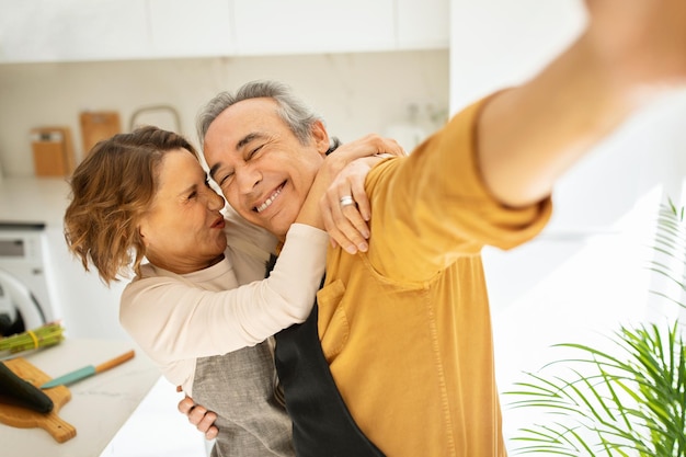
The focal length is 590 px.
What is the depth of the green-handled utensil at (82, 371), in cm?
154.9
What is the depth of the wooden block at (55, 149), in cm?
371.5
